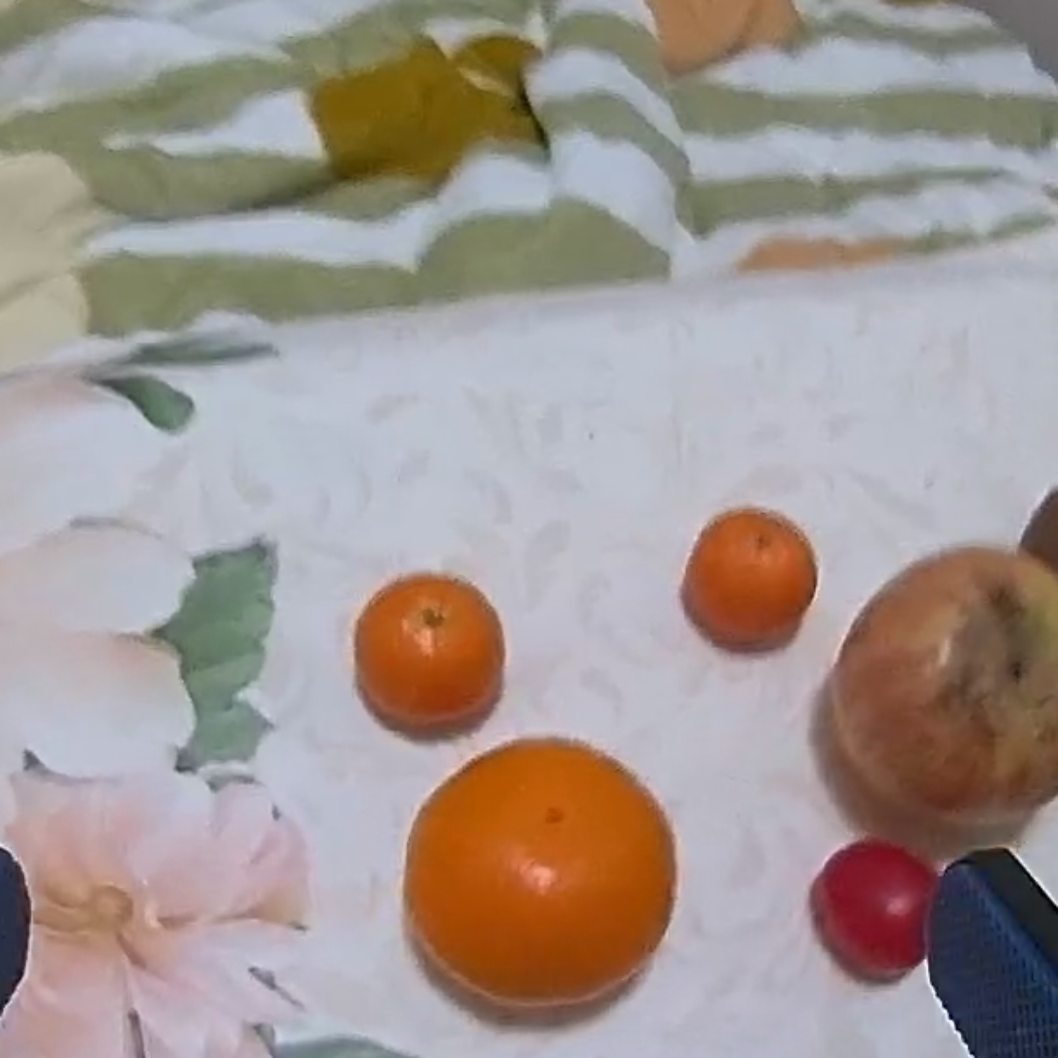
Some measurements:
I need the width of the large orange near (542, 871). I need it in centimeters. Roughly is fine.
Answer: Something like 6 cm.
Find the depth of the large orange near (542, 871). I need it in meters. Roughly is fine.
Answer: I'd say 0.20 m.
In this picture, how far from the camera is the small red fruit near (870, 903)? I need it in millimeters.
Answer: The camera is 230 mm from the small red fruit near (870, 903).
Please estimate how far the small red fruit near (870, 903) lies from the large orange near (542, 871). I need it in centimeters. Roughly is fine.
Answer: They're about 9 cm apart.
